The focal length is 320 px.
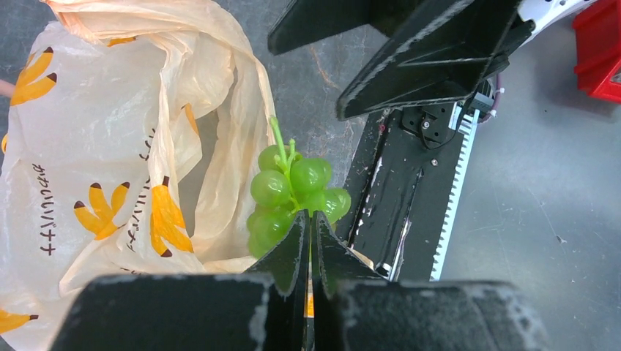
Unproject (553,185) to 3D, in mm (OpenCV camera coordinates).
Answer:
(366, 13, 482)

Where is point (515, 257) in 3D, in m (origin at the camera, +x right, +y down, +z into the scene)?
(0.283, 0.114, 0.445)

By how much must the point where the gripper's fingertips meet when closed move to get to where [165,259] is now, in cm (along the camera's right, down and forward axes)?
(-11.0, 4.3, 8.6)

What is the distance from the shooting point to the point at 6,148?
9.85 inches

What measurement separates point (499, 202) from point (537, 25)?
9.28 inches

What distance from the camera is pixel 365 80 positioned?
0.143m

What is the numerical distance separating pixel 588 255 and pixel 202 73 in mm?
585

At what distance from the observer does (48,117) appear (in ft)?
0.808

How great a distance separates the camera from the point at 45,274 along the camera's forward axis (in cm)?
26.8

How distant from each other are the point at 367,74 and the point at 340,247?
8.3 cm

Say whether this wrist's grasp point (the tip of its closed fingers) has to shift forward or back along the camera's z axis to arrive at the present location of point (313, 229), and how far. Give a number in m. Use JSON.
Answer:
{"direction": "back", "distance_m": 0.033}

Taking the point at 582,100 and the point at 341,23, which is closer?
the point at 341,23

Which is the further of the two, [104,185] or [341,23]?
[104,185]

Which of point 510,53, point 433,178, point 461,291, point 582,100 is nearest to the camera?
point 461,291

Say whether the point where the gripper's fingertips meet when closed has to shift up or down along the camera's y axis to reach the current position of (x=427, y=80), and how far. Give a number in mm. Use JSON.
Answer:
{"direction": "up", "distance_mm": 69}

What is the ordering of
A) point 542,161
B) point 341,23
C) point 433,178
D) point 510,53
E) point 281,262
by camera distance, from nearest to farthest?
point 281,262 → point 341,23 → point 510,53 → point 433,178 → point 542,161

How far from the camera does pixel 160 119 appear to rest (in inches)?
9.13

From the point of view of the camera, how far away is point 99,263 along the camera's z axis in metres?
0.274

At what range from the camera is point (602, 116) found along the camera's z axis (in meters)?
0.530

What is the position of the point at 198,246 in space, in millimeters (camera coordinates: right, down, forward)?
(-114, 68, 309)

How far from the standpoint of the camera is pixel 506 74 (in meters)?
0.506

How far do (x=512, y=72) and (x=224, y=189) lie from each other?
48.8cm

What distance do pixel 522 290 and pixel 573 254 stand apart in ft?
0.353

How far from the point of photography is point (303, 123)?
0.419 meters

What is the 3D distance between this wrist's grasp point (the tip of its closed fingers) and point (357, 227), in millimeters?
268

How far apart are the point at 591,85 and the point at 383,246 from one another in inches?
16.94

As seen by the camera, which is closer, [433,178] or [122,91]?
[122,91]
